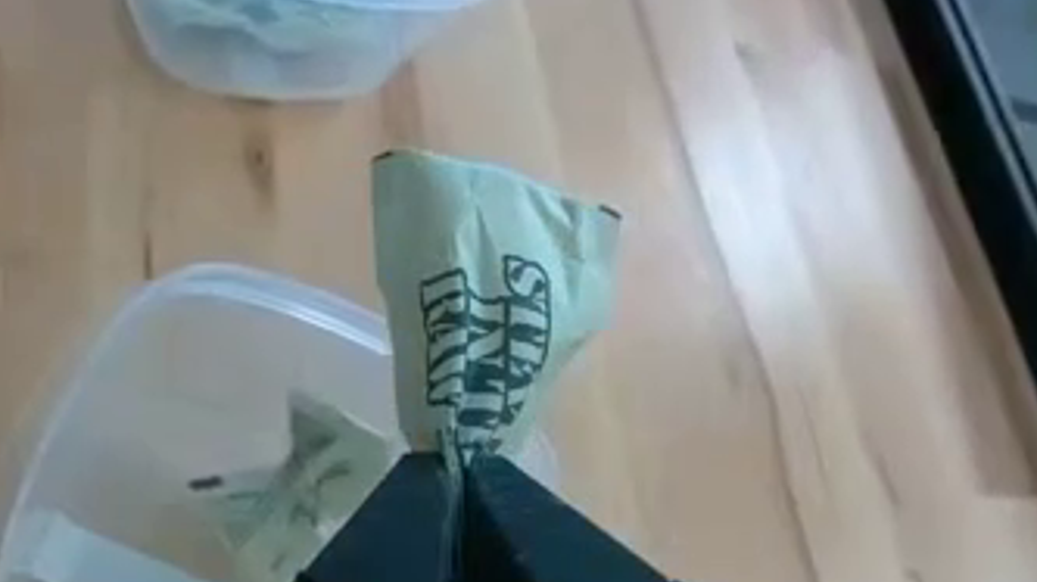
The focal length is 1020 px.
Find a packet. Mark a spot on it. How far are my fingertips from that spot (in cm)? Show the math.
Where the fingertips would meet: pixel (478, 509), depth ≈ 10.9 cm
Packet: pixel (487, 281), depth ≈ 11.5 cm
Forward = object depth - fingertip depth = 11.5 - 10.9 = 0.6 cm
Right of the fingertips ≈ 0.2 cm
Down from the fingertips ≈ -2.5 cm
Distance = sqrt(forward^2 + right^2 + down^2) = sqrt(0.6^2 + 0.2^2 + (-2.5)^2) = 2.6 cm
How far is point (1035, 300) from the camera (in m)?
0.349
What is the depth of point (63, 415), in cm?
19.9
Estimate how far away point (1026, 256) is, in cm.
35.4
